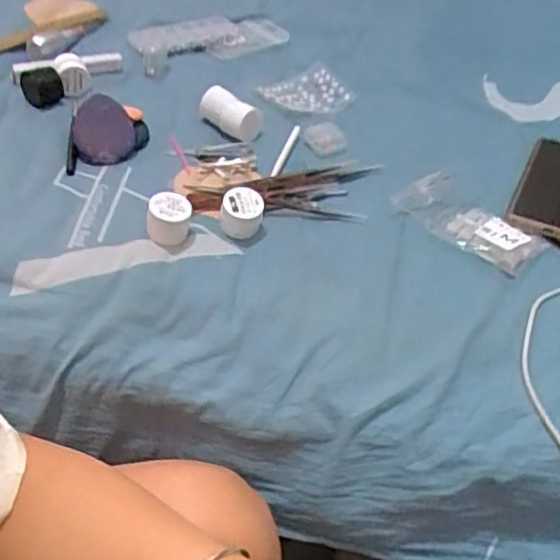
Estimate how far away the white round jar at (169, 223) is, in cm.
50.9
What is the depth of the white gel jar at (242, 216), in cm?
52.3
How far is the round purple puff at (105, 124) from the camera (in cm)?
59.2
